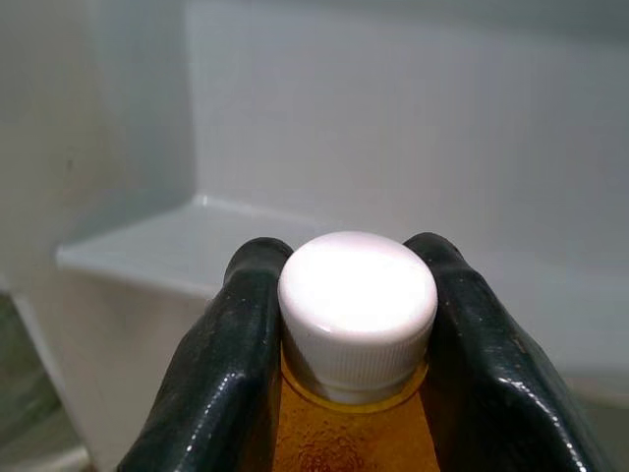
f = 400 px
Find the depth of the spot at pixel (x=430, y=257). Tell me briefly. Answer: 8.2 centimetres, roughly.
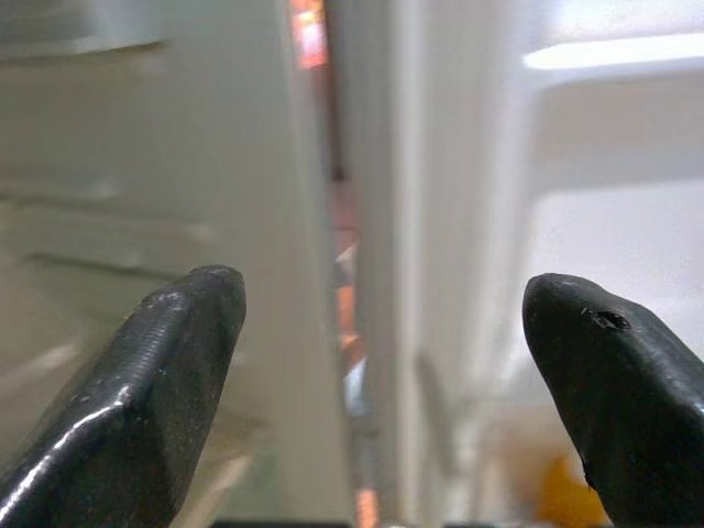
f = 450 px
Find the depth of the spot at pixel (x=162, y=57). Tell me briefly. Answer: 25.5 centimetres, roughly.
